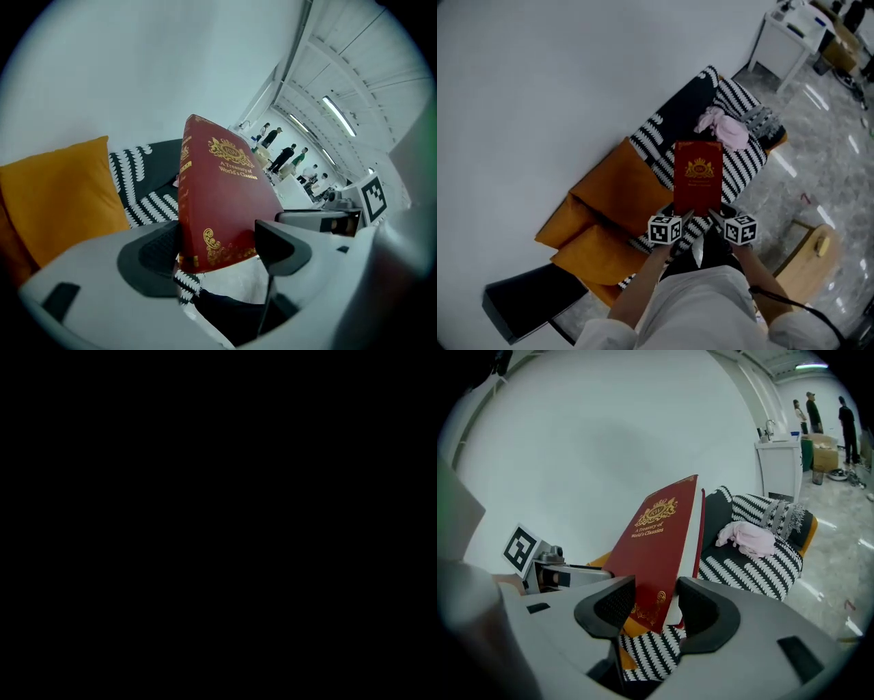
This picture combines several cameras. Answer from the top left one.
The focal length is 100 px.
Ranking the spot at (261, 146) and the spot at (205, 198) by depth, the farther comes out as the spot at (261, 146).
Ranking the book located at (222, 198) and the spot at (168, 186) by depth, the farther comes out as the spot at (168, 186).
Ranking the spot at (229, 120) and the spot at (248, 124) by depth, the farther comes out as the spot at (248, 124).
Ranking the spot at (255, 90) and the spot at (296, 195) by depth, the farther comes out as the spot at (296, 195).
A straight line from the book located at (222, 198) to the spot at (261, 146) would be 3.60 m long.
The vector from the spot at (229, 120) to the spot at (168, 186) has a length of 1.13 m.
